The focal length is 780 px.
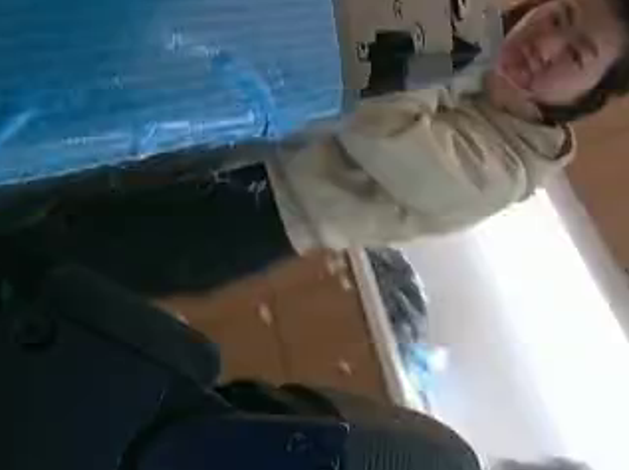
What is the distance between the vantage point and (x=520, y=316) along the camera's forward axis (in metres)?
2.37

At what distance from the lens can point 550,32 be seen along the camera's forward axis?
0.92m

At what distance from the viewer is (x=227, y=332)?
90.89 inches

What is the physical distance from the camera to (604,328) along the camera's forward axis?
7.110 feet

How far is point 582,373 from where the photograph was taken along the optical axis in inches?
84.94
